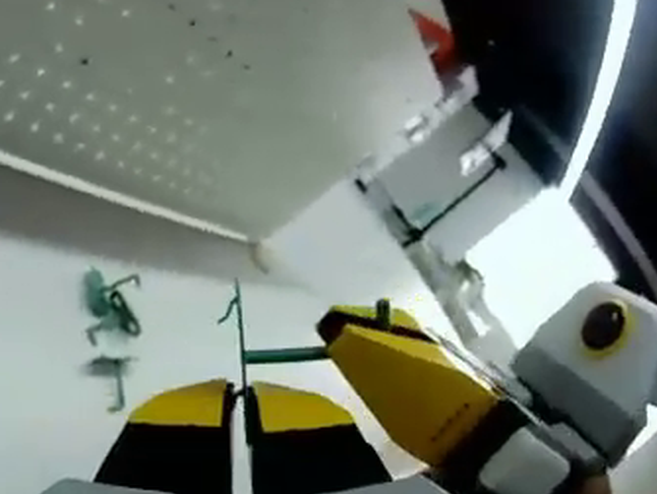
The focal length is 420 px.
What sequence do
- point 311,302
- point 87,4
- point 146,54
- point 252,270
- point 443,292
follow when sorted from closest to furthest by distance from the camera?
1. point 87,4
2. point 146,54
3. point 252,270
4. point 311,302
5. point 443,292

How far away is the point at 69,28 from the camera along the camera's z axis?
22.7 cm

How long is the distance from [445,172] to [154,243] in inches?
202.74

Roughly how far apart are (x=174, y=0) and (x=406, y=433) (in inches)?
12.18

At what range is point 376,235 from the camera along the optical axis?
1.70m

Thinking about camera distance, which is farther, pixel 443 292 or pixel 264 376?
pixel 443 292

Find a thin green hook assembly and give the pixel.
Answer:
[235,309]

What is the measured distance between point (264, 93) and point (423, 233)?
1.97 metres

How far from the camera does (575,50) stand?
283.3 centimetres

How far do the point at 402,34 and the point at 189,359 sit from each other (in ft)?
1.34

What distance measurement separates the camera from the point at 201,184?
46.5 centimetres

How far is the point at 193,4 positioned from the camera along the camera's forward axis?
0.885ft

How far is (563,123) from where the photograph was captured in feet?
12.96

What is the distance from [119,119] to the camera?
0.32 metres

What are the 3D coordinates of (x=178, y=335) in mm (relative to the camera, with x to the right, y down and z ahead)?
(-141, 89, 380)

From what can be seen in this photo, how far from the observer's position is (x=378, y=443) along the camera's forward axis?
0.59 meters

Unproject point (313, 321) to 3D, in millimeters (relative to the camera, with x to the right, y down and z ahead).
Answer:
(-21, 121, 672)
